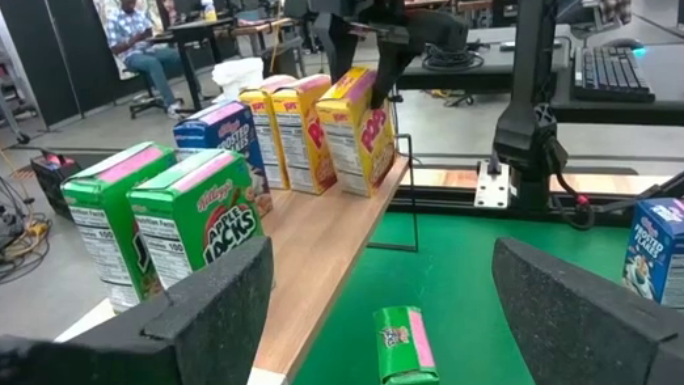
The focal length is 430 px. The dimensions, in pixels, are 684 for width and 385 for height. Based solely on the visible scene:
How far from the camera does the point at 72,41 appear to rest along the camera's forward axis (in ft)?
15.357

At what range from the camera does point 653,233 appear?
42.0cm

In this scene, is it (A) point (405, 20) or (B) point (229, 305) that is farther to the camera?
(A) point (405, 20)

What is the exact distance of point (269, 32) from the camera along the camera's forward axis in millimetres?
4523

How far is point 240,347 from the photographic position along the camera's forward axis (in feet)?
0.277

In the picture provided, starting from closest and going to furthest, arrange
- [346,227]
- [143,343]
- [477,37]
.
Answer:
[143,343] < [346,227] < [477,37]

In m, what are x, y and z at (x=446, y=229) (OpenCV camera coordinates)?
(0.162, 0.058, 0.661)

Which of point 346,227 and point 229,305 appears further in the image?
point 346,227

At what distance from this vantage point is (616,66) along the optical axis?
104.8 cm

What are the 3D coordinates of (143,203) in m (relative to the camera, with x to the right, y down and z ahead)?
(-0.124, 0.007, 0.265)

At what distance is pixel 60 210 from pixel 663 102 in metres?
3.199

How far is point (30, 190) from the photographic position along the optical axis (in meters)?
3.168

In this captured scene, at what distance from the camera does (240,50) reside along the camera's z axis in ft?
15.464

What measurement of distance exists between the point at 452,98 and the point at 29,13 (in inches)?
172.04

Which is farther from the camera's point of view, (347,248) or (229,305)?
(347,248)

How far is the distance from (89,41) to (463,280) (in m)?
5.590

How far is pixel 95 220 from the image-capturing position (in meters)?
0.292

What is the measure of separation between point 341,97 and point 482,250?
0.333 metres

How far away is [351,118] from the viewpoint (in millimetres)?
402

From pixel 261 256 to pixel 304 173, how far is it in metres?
0.400

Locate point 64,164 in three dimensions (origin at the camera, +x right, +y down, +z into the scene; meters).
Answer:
(-1.696, -0.173, 2.585)

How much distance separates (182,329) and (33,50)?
5612 mm

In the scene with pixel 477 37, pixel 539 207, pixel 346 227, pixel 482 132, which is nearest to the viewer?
pixel 346 227
